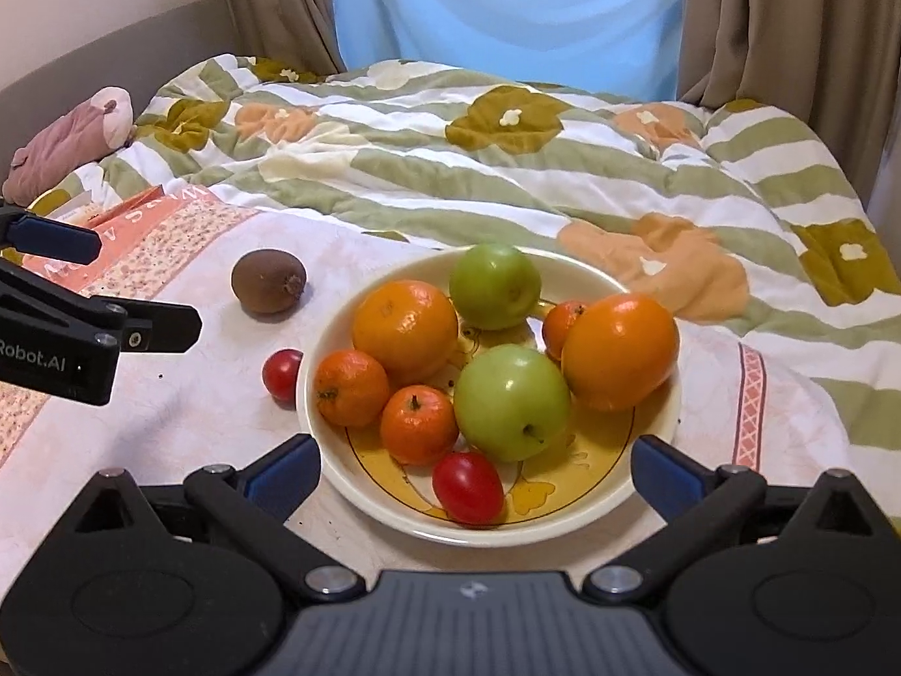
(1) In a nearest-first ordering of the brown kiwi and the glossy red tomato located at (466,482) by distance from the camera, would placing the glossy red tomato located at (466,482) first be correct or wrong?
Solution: Correct
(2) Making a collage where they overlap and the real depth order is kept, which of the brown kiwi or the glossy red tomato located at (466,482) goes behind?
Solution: The brown kiwi
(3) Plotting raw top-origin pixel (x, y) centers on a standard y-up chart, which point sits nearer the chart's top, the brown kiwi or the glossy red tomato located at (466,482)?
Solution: The glossy red tomato
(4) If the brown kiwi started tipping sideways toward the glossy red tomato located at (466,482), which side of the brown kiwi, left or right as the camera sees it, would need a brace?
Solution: Right
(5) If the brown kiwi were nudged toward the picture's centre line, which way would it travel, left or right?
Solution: Right
